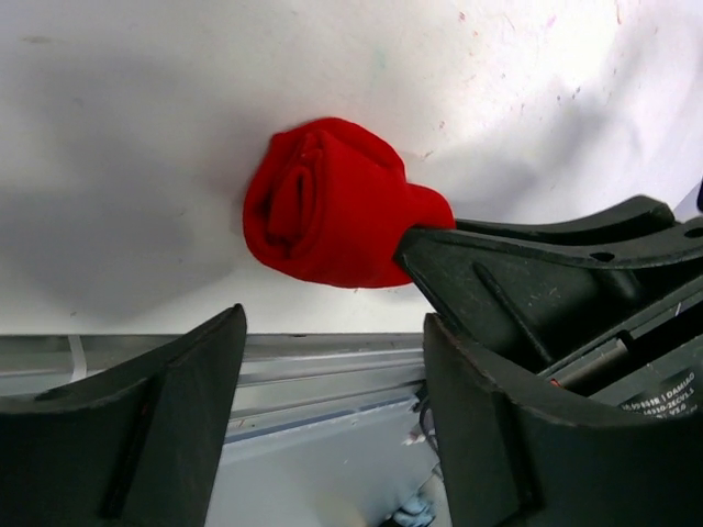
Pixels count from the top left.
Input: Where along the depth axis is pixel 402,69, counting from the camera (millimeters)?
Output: 156
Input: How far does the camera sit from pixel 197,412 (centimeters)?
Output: 10.3
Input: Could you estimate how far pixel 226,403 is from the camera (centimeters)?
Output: 12.8
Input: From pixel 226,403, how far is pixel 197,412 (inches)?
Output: 1.0
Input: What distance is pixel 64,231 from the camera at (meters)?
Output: 0.122
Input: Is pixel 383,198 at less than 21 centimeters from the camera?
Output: Yes.
